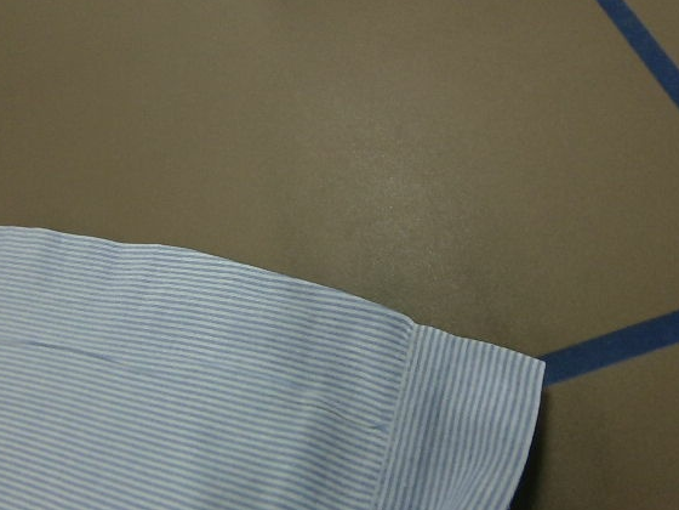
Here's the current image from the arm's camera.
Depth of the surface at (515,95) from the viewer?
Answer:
Approximately 23.7 centimeters.
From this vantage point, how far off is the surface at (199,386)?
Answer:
Approximately 21.3 centimeters.
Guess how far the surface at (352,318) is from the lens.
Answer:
Approximately 20.8 centimeters.
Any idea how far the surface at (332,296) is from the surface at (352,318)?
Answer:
Approximately 1.2 centimeters.
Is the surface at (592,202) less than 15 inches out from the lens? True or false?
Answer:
True.
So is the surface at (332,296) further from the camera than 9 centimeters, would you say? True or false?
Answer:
True.
